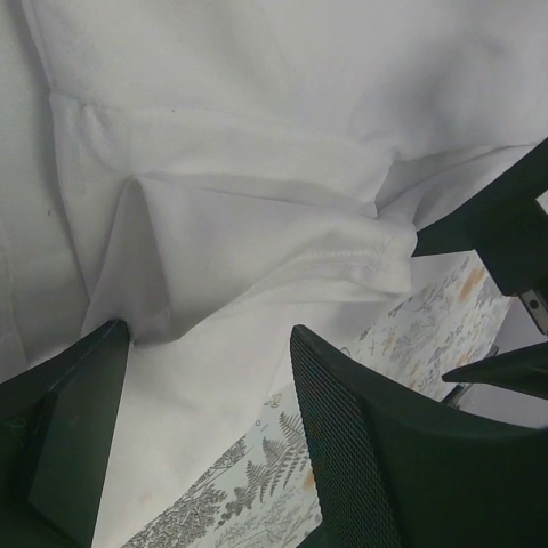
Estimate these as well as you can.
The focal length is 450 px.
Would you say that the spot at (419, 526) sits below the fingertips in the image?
yes
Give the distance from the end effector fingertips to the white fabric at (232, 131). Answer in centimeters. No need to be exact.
7 centimeters
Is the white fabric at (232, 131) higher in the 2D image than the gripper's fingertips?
yes
